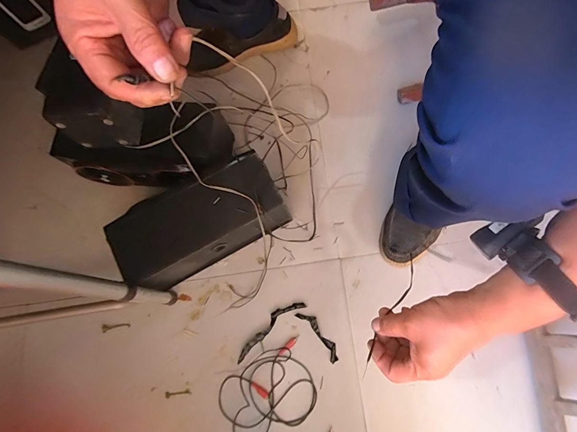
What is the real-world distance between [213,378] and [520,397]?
52.8cm

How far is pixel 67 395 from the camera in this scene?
0.635m

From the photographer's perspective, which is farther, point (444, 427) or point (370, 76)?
point (370, 76)

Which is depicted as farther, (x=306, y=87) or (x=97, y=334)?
(x=306, y=87)

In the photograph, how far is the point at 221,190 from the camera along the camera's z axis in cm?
57.3

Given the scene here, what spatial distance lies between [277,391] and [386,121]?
57.0 cm

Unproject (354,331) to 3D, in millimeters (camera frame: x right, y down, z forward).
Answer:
(121, 210, 595)

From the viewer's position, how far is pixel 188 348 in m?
0.625

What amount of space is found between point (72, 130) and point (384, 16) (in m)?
0.669

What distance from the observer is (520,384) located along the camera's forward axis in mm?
534

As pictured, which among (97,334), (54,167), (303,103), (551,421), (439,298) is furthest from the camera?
(54,167)

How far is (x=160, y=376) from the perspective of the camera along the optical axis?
0.621 meters

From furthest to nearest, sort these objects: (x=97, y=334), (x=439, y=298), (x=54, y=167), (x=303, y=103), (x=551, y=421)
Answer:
1. (x=54, y=167)
2. (x=303, y=103)
3. (x=97, y=334)
4. (x=551, y=421)
5. (x=439, y=298)

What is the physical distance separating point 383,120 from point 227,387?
1.972 feet

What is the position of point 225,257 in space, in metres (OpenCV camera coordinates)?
(-0.117, 0.080, 0.662)

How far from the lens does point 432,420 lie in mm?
544

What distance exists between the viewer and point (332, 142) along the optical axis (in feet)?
2.308

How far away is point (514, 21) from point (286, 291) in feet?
1.733

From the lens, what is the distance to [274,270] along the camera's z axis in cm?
64.3

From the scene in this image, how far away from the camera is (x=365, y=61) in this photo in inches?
29.60

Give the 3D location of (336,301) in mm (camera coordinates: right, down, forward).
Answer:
(92, 158, 612)

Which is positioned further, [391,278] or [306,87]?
[306,87]

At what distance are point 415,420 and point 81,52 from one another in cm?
65.5
